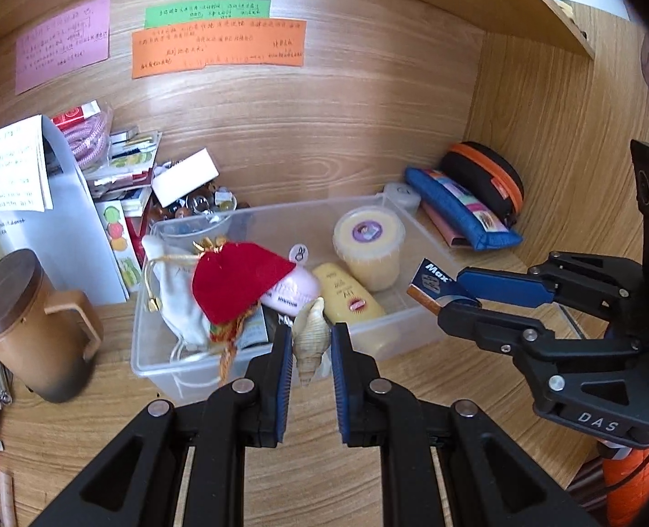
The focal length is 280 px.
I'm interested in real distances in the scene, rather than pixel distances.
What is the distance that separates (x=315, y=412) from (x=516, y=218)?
390 millimetres

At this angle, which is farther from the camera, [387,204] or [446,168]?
[446,168]

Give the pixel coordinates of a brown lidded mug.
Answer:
(26, 327)

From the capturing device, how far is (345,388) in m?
0.080

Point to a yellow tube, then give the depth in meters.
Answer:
(350, 297), 0.250 meters

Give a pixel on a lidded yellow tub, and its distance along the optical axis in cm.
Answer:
[368,245], 24.8 cm

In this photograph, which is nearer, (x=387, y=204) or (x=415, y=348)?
(x=415, y=348)

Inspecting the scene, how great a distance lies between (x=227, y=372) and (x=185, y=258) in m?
0.110

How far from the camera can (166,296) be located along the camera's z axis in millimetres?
179

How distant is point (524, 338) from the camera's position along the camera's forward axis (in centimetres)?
9.5

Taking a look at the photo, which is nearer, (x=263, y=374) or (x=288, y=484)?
(x=263, y=374)

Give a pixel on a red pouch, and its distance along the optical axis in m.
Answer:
(234, 281), 0.203 m

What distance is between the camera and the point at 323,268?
27.5 centimetres

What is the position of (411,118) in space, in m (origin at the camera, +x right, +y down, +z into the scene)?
(0.141, -0.231, 0.390)

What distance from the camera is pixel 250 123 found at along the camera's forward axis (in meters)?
0.313

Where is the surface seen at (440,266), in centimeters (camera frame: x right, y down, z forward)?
(10.7, 0.3, 24.2)

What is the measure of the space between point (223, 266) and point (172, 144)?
0.646 ft

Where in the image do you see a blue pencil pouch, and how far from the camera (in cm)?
(458, 211), 35.5 cm

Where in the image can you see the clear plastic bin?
[404, 332]

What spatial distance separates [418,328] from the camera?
0.208 m

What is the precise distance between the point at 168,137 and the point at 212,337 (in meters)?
0.255

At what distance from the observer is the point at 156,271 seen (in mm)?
184

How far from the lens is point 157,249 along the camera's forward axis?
19.7 cm
